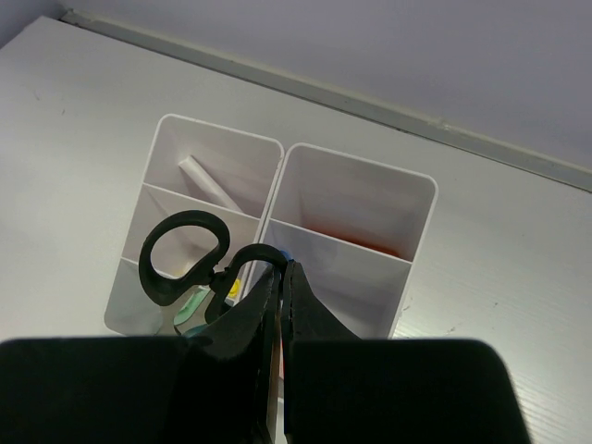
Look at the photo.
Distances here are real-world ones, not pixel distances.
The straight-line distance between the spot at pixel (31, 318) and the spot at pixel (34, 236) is 9 centimetres.
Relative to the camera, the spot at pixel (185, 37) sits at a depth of 51 centimetres.
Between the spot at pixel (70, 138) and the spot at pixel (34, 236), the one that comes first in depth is the spot at pixel (34, 236).
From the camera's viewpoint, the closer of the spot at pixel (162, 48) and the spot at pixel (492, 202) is the spot at pixel (492, 202).
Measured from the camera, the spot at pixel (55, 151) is 43 centimetres away.
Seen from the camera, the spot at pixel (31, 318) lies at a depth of 34 centimetres.
